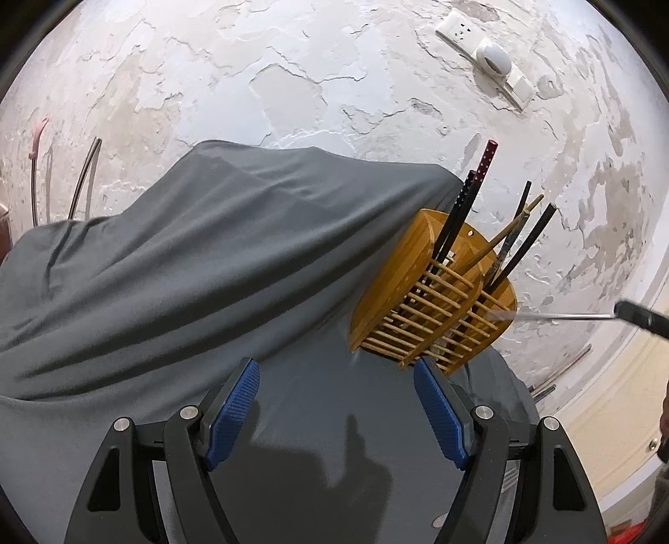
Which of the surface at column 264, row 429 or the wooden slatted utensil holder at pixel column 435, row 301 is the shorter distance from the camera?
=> surface at column 264, row 429
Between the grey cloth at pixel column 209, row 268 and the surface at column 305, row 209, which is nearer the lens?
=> grey cloth at pixel column 209, row 268
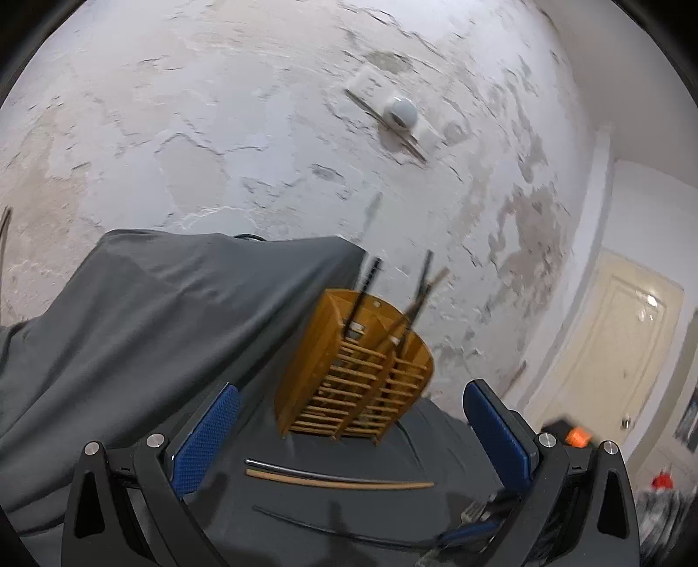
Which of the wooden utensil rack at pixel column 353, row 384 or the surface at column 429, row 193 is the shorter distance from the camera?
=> wooden utensil rack at pixel column 353, row 384
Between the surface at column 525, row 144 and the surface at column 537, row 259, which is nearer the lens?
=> surface at column 525, row 144
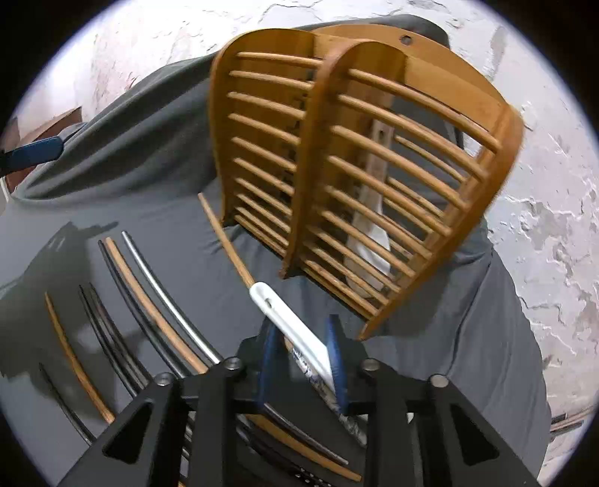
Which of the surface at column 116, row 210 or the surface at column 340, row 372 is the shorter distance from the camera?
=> surface at column 340, row 372
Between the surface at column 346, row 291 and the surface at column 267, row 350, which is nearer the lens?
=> surface at column 267, row 350
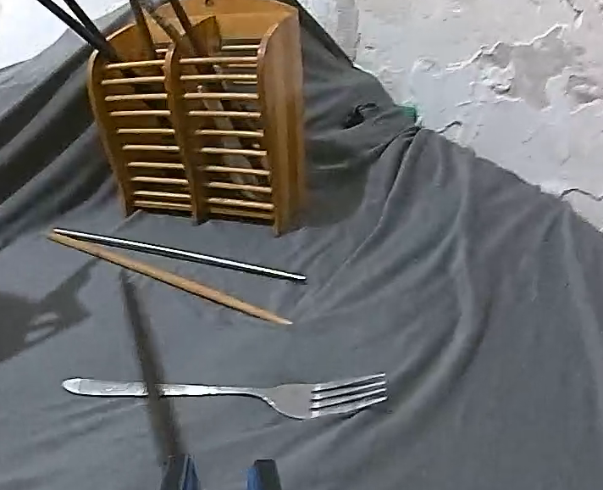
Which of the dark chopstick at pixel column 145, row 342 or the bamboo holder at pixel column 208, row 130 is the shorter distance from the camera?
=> dark chopstick
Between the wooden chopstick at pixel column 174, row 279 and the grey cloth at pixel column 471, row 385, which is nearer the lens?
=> grey cloth
